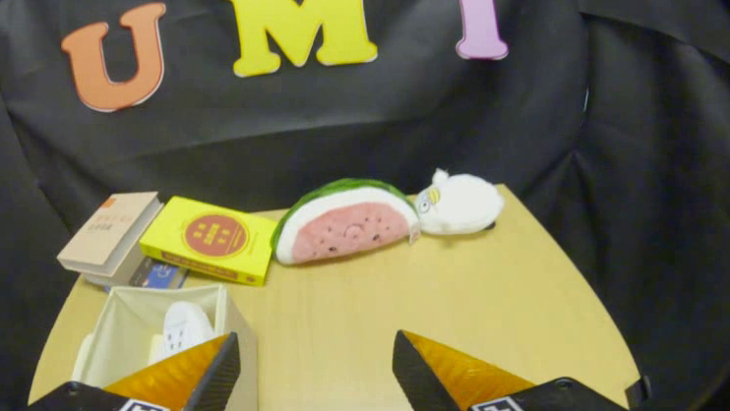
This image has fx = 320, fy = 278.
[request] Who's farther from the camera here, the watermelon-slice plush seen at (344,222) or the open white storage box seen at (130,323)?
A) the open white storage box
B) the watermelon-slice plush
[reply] B)
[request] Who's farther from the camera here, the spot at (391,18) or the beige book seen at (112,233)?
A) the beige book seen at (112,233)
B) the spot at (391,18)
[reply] B)
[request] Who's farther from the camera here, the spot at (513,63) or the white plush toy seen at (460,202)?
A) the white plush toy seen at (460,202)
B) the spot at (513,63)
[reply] B)
